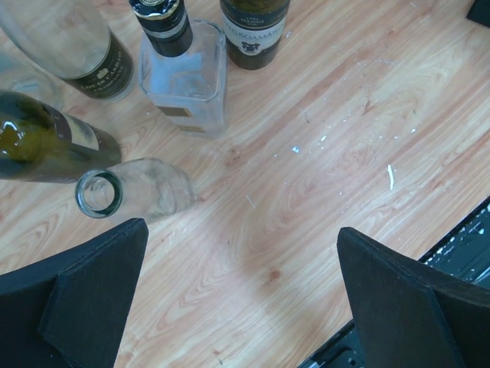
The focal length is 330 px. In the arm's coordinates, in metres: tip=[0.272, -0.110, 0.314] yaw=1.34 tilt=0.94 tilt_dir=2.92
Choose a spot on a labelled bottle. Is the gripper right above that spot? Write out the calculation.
Labelled bottle: pixel (18, 142)
Spot straight below the gripper: (245, 216)
Gap right in the image ≈ -0.177 m
Gap up in the image ≈ 0.058 m
Image right, in the arm's axes = (cos(yaw), sin(yaw)) = (cos(1.34), sin(1.34)) = (0.229, 0.973)
Image up, in the arm's axes = (-sin(yaw), cos(yaw)) = (-0.973, 0.229)
Move = gap right × image right + gap up × image up = -0.177 × (0.229, 0.973) + 0.058 × (-0.973, 0.229) = (-0.097, -0.159) m
Goal = tip + move = (0.272, -0.110) + (-0.097, -0.159) = (0.175, -0.269) m
Length of the move = √((-0.097)² + (-0.159)²) = 0.186 m
Lined up (within 0.02 m)? 0.186 ≥ 0.02, so no
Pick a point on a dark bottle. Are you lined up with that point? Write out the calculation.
Dark bottle: pixel (253, 17)
Spot straight below the gripper: (245, 216)
Gap right in the image ≈ 0.006 m
Gap up in the image ≈ 0.192 m
Image right, in the arm's axes = (cos(yaw), sin(yaw)) = (cos(1.34), sin(1.34)) = (0.229, 0.973)
Image up, in the arm's axes = (-sin(yaw), cos(yaw)) = (-0.973, 0.229)
Move = gap right × image right + gap up × image up = 0.006 × (0.229, 0.973) + 0.192 × (-0.973, 0.229) = (-0.185, 0.050) m
Goal = tip + move = (0.272, -0.110) + (-0.185, 0.050) = (0.087, -0.060) m
Length of the move = √((-0.185)² + 0.050²) = 0.192 m
Lined up (within 0.02 m)? 0.192 ≥ 0.02, so no
